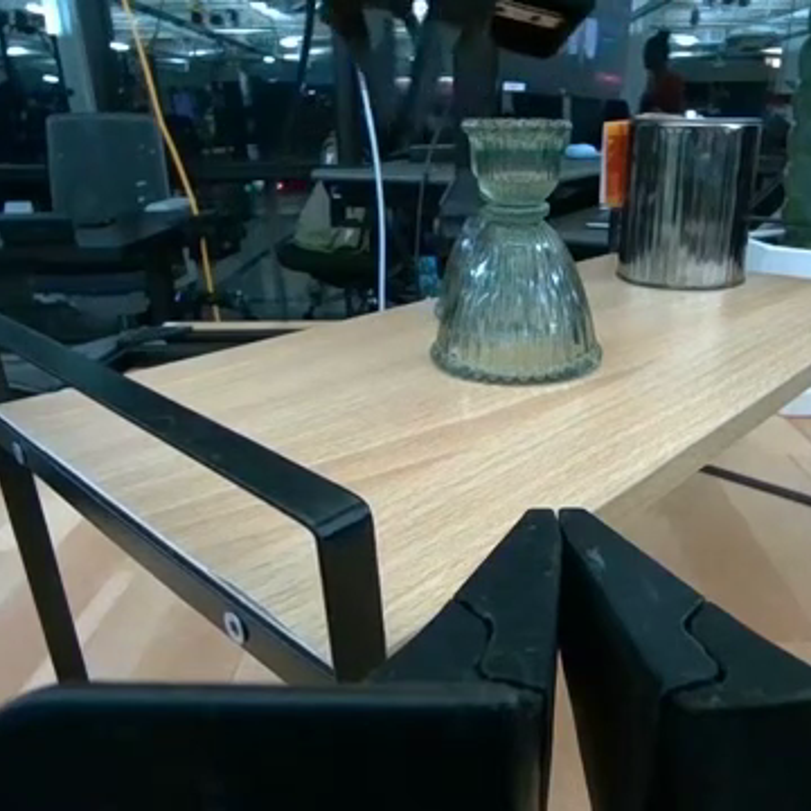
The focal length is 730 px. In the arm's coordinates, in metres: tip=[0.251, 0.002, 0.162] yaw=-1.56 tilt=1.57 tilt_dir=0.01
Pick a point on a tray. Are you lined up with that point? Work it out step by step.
Tray: pixel (431, 451)
Spot straight below the gripper: below the image
Gap right in the image ≈ -0.025 m
Gap up in the image ≈ 0.094 m
Image right, in the arm's axes = (cos(yaw), sin(yaw)) = (cos(-1.56), sin(-1.56)) = (0.011, -1.000)
Image up, in the arm's axes = (-sin(yaw), cos(yaw)) = (1.000, 0.011)
Move = gap right · image right + gap up · image up = -0.025 · (0.011, -1.000) + 0.094 · (1.000, 0.011) = (0.094, 0.026) m
Target = tip + move = (0.251, 0.002) + (0.094, 0.026) = (0.345, 0.028) m
Distance to move = √(0.094² + 0.026²) = 0.098 m
Lined up (within 0.02 m)? 0.098 ≥ 0.02, so no
